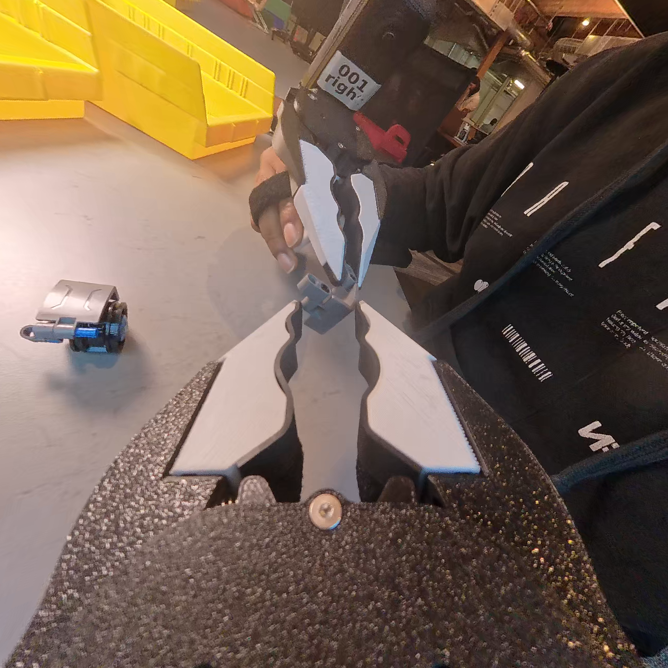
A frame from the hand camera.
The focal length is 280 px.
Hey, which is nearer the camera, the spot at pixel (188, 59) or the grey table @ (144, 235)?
The grey table @ (144, 235)
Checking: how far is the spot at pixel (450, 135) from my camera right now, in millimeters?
3730 millimeters
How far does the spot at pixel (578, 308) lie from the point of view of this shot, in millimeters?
201 millimeters
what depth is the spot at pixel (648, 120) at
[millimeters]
208 millimeters
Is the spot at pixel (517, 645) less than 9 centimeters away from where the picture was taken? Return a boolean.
True
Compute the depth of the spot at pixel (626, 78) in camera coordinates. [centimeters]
22.1 centimeters
